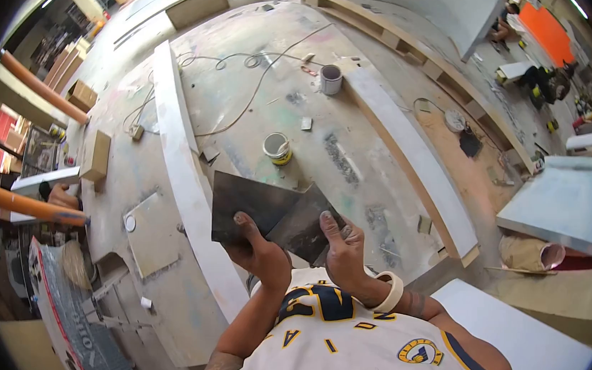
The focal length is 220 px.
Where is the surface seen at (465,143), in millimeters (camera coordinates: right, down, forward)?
(1449, -365, 1440)

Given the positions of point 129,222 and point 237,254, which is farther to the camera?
point 129,222

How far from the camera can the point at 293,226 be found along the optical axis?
0.334 m

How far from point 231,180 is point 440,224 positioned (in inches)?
55.39

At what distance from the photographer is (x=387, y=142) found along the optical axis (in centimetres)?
138.2

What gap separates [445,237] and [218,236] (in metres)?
1.436

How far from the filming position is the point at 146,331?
1221 millimetres

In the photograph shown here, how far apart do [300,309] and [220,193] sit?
0.834 ft

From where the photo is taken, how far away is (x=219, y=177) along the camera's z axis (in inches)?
11.04

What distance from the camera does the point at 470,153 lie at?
1422mm

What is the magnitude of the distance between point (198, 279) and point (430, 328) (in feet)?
4.688

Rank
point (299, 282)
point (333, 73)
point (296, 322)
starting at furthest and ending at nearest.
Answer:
point (333, 73)
point (299, 282)
point (296, 322)

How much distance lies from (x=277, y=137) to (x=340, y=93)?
610 millimetres

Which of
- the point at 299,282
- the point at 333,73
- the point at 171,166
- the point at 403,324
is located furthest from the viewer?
the point at 333,73

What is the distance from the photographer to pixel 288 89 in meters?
1.600

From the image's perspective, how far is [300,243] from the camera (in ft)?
1.090

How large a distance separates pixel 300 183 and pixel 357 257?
1.130 metres

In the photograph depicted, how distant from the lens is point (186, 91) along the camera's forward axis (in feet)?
5.552

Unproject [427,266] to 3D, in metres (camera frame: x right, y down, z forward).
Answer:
(0.893, 0.553, 1.226)

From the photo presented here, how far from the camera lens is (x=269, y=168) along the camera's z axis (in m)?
1.485

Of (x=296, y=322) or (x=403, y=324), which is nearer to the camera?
(x=403, y=324)

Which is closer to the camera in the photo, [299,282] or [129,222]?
[299,282]

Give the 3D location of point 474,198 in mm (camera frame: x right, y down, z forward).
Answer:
(1466, 105, 1365)
